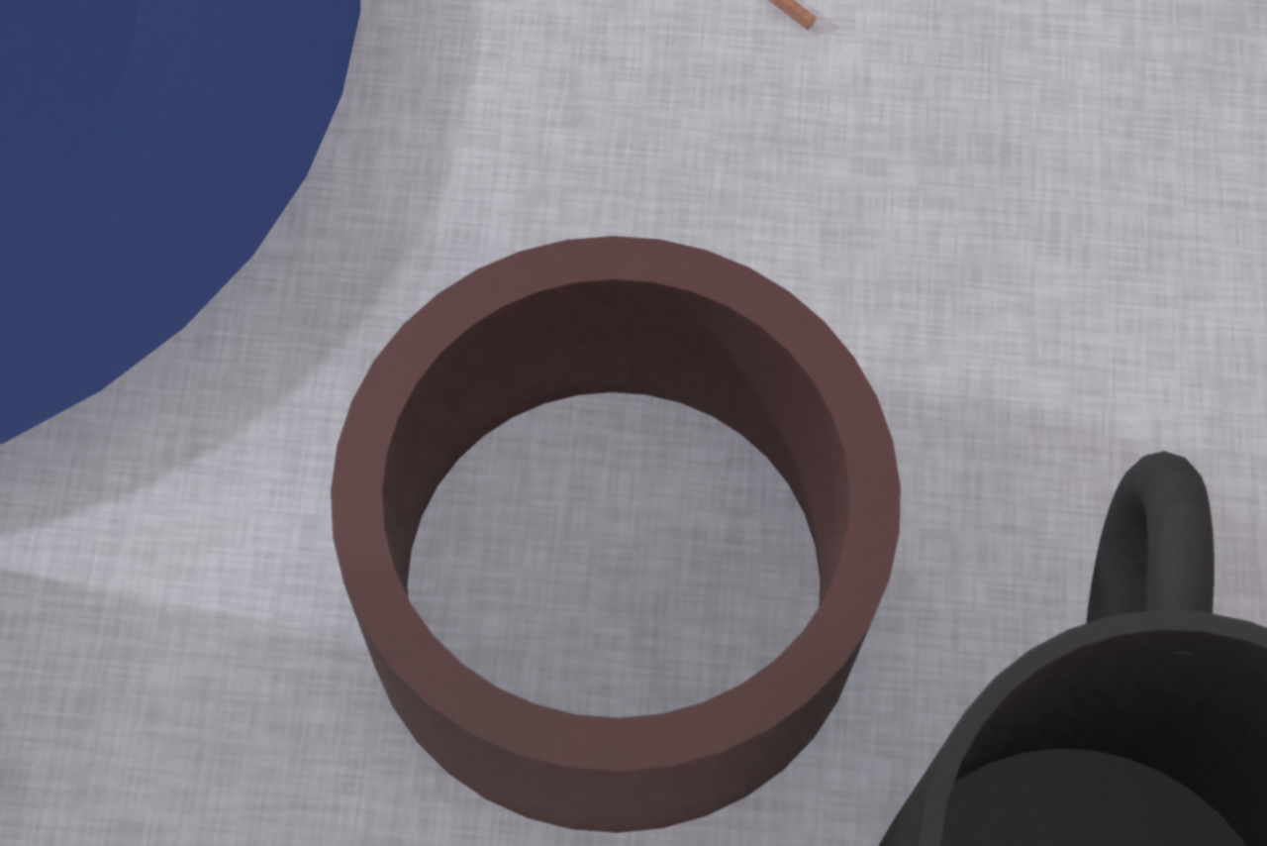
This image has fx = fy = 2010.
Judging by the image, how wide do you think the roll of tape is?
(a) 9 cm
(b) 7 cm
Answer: a
